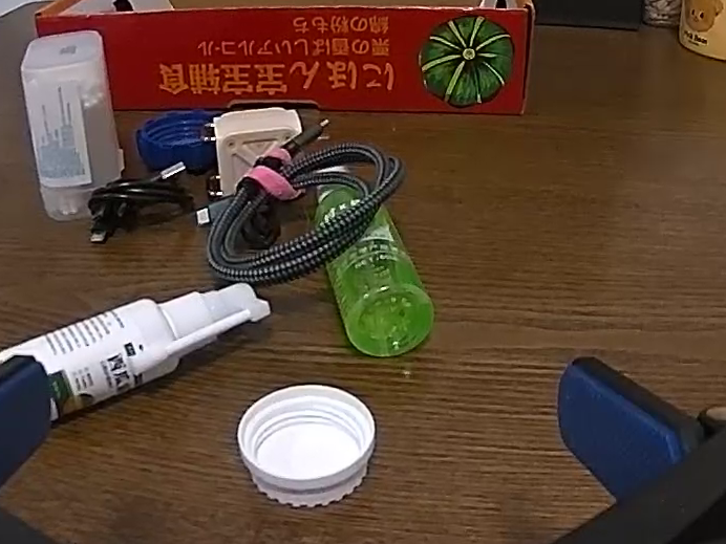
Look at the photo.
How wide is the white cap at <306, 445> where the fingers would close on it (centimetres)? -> ~4.2 cm
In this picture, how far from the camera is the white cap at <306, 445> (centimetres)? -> ~22.2 cm
